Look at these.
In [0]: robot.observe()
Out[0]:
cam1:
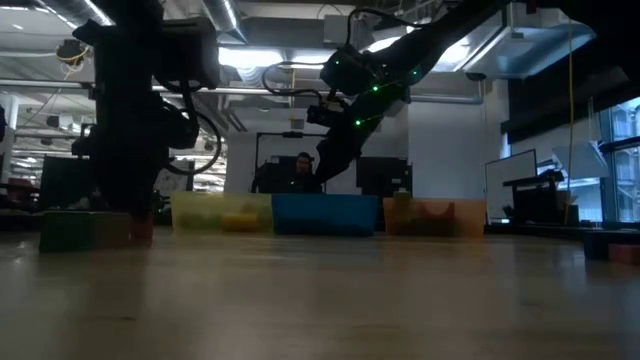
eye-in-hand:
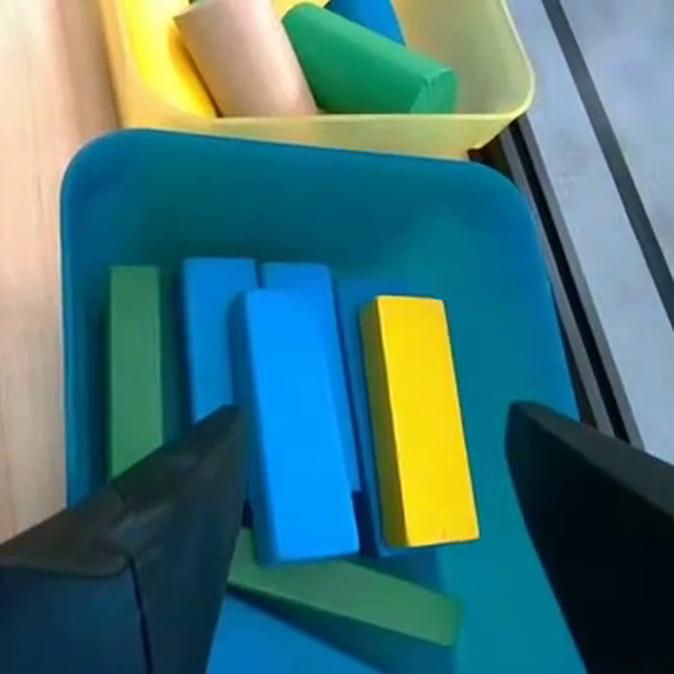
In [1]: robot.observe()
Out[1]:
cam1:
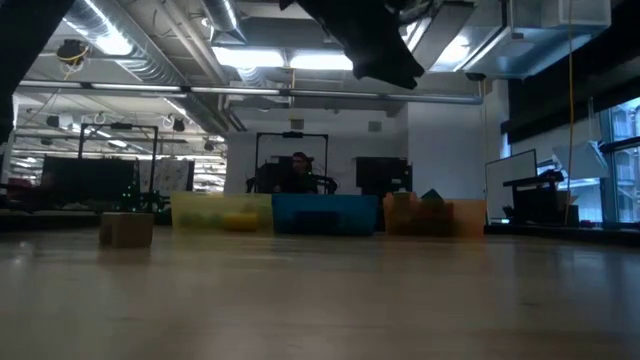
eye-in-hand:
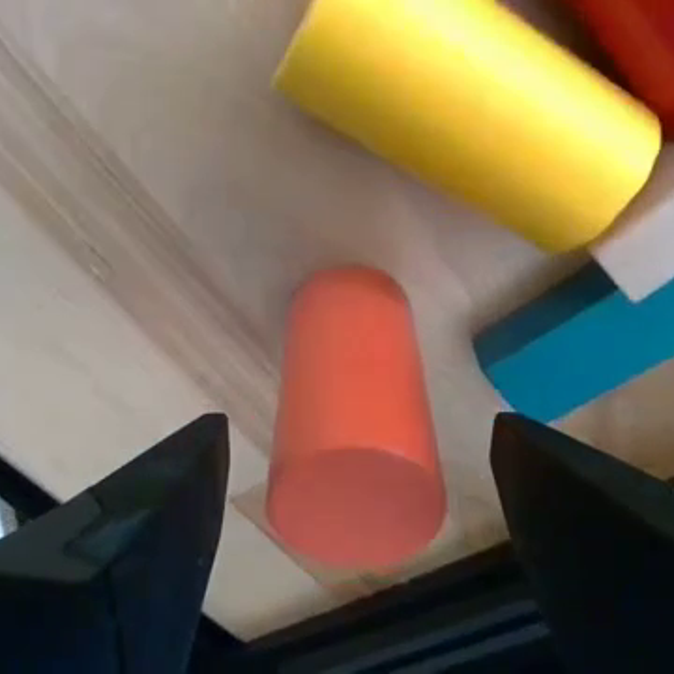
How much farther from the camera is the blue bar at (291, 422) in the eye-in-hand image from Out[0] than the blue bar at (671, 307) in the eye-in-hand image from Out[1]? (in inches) 2.0 inches.
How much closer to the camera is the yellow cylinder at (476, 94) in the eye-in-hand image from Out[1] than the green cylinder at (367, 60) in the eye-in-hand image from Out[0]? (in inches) 4.1 inches.
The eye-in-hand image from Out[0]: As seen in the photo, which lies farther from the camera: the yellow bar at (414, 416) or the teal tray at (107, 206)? The yellow bar.
